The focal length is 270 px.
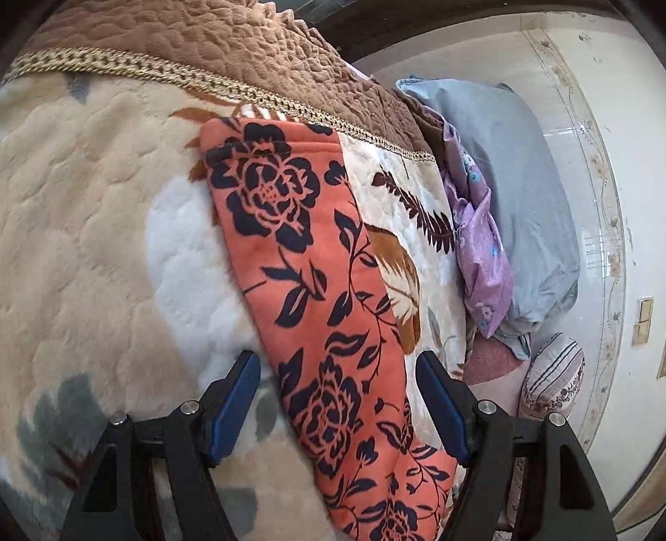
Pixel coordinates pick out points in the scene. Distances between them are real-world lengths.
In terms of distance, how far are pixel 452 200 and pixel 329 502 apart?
1.396 feet

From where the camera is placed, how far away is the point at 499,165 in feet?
1.318

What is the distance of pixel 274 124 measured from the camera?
13.2cm

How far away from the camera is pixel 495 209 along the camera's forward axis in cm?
39.2

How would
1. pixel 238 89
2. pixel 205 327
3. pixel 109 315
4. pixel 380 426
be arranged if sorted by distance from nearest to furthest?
1. pixel 109 315
2. pixel 205 327
3. pixel 238 89
4. pixel 380 426

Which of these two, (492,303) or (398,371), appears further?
(492,303)

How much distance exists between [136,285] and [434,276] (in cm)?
35.8

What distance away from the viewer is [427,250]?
34.3 centimetres

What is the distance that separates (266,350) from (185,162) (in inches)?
3.53

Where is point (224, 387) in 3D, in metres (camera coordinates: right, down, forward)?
(-0.038, 0.040, 0.080)

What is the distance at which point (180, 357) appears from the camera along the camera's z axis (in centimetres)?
8.0

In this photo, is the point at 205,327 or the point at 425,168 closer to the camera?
the point at 205,327

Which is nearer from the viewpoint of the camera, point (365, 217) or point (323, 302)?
point (323, 302)

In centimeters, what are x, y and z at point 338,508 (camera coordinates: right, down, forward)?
(0.3, 15.7, 12.2)

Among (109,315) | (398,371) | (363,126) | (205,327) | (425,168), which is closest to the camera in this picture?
(109,315)

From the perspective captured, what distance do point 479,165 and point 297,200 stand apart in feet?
1.277

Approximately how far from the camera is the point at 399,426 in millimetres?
180

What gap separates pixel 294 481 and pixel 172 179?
0.515 feet

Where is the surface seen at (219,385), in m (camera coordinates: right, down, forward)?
(-0.040, 0.040, 0.080)

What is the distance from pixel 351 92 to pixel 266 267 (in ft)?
0.731

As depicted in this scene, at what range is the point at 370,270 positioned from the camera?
0.189m

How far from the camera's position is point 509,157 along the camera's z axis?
412mm

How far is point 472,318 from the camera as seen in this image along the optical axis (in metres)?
0.416
